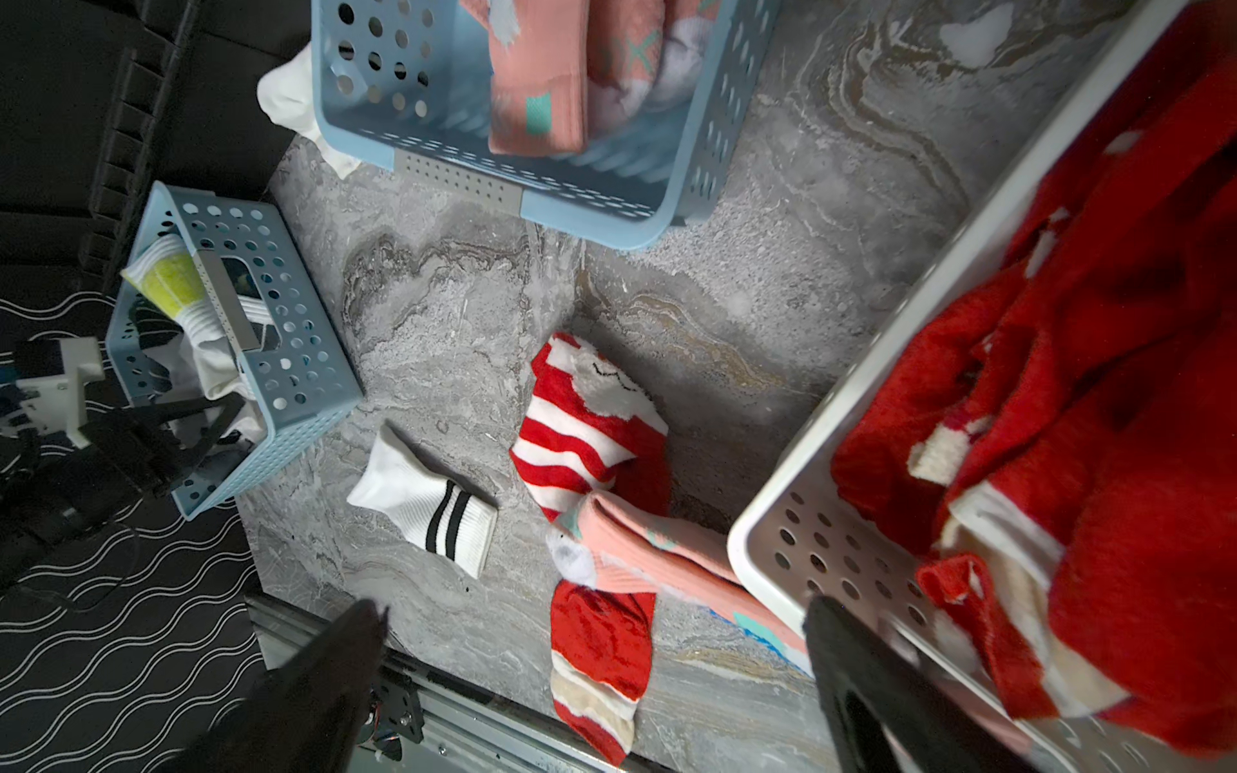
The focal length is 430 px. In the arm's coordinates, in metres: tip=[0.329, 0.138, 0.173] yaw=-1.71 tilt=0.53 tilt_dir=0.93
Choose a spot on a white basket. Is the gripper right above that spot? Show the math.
White basket: pixel (801, 543)
Spot straight below the gripper: (741, 417)
Gap right in the image ≈ 0.036 m
Gap up in the image ≈ -0.033 m
Image right, in the arm's axes = (cos(yaw), sin(yaw)) = (cos(-1.71), sin(-1.71)) = (-0.139, -0.990)
Image up, in the arm's axes = (-sin(yaw), cos(yaw)) = (0.990, -0.139)
Move = gap right × image right + gap up × image up = 0.036 × (-0.139, -0.990) + (-0.033) × (0.990, -0.139) = (-0.038, -0.031) m
New position = tip + move = (0.329, 0.138) + (-0.038, -0.031) = (0.291, 0.107) m
Length of the move = √((-0.038)² + (-0.031)²) = 0.049 m
Lined up (within 0.02 m)? 0.049 ≥ 0.02, so no
